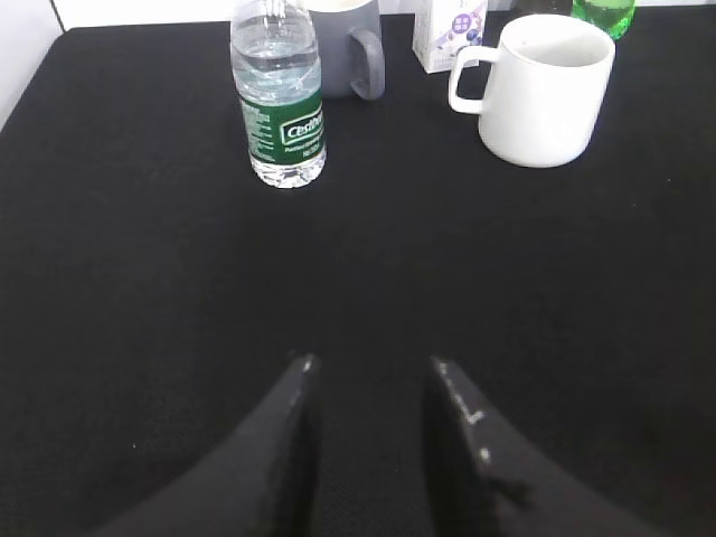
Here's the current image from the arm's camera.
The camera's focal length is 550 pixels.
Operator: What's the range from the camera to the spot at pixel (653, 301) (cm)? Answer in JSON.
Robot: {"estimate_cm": 34.7}
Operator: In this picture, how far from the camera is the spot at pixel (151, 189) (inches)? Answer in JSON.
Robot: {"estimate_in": 16.3}
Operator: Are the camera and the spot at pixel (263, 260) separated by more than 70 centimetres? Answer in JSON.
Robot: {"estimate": false}
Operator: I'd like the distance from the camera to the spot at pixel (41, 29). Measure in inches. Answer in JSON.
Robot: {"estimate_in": 22.0}
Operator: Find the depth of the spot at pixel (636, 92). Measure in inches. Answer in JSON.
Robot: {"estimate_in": 20.1}
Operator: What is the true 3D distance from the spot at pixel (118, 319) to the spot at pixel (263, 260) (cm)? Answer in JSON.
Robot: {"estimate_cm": 9.5}
